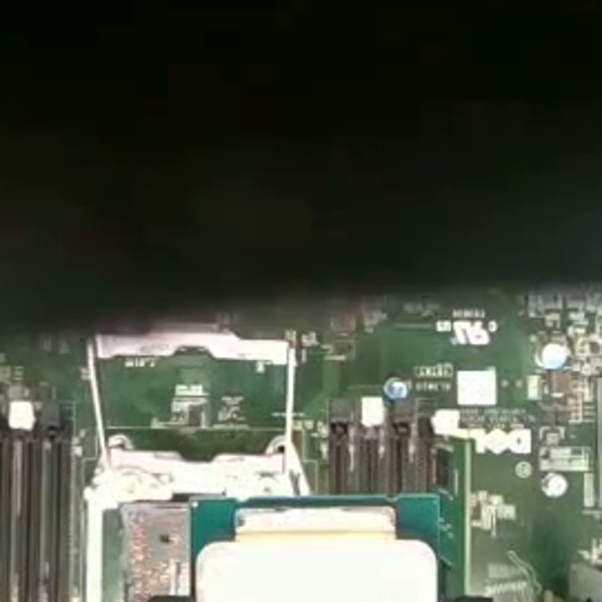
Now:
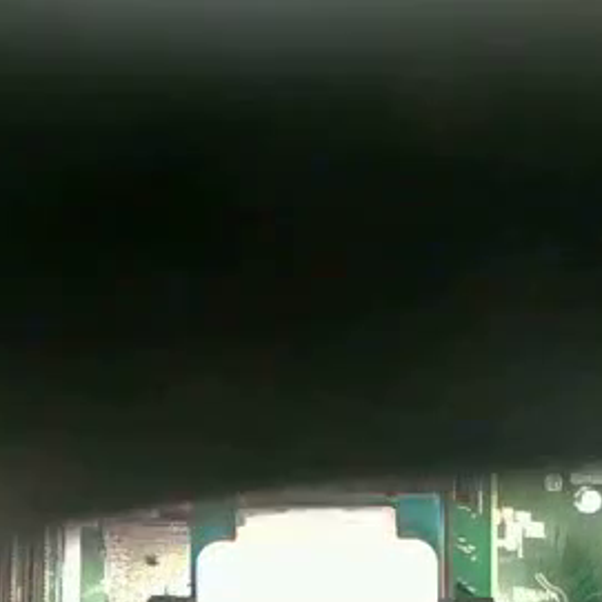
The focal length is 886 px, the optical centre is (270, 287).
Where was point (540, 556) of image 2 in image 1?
[511, 535]
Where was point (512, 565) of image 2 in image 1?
[485, 543]
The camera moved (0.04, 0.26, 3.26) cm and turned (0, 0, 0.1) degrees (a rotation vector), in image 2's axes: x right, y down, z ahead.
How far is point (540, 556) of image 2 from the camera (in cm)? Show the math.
Match in image 1: (511, 535)
Lens distortion: small
Without the rotation = (511, 535) rotated by (0, 0, -0.1) degrees = (511, 535)
Parallax in x = 511 - 540 = -29 px
Pixels from centre = 511 - 270 = 241 px
Depth = (focal length * move right - pixels from centre * move ahead) / parallax = (886 * 0.04 - 241 * 3.26) / (-29) = (35.44 - 785.66) / (-29) = -750.22 / (-29) = 25.9 cm
